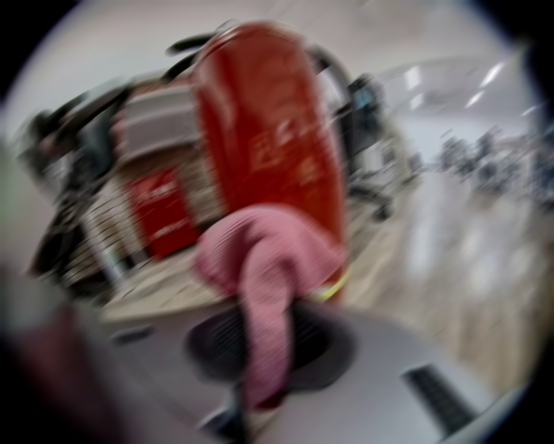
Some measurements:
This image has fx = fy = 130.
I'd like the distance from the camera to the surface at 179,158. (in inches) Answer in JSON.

{"value_in": 30.7}

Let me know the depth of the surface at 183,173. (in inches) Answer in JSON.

{"value_in": 32.1}

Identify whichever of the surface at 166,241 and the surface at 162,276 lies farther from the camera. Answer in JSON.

{"value": "surface at 166,241"}

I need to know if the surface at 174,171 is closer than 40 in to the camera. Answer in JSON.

{"value": true}

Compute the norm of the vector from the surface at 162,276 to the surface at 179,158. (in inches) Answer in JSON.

{"value_in": 31.8}

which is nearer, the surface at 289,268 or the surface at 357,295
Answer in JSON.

{"value": "surface at 289,268"}

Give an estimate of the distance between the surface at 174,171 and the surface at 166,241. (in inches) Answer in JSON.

{"value_in": 17.1}

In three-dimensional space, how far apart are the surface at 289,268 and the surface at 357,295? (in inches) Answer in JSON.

{"value_in": 9.9}

